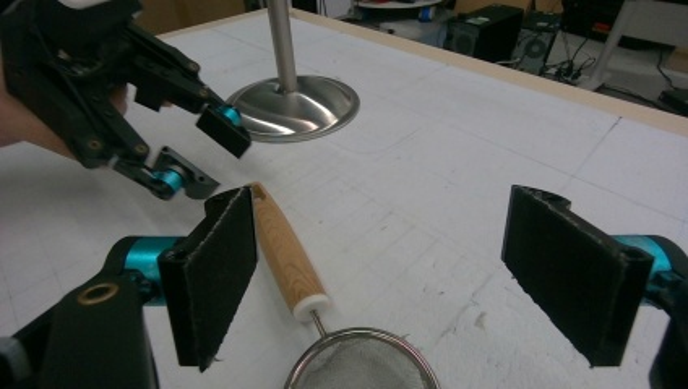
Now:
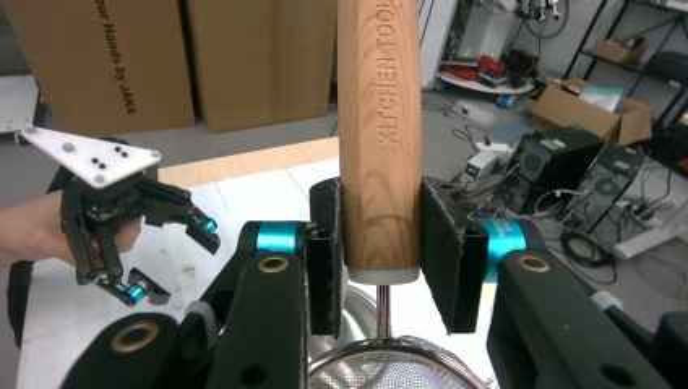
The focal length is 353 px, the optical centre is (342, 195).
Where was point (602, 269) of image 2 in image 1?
hidden
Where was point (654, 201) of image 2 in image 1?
[578, 64]
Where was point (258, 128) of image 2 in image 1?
hidden
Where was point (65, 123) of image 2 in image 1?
out of view
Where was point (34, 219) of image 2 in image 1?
out of view
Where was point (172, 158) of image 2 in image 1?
hidden
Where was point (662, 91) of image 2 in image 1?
out of view
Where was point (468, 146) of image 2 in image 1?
hidden
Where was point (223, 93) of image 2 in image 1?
hidden
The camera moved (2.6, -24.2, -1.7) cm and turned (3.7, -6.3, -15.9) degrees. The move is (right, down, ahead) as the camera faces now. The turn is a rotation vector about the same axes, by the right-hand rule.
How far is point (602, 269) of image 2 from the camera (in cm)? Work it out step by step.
Match in image 1: hidden, so can't triangulate
Depth ≈ 148.9 cm
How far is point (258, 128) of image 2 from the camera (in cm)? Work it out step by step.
Match in image 1: hidden, so can't triangulate
Depth ≈ 213.2 cm
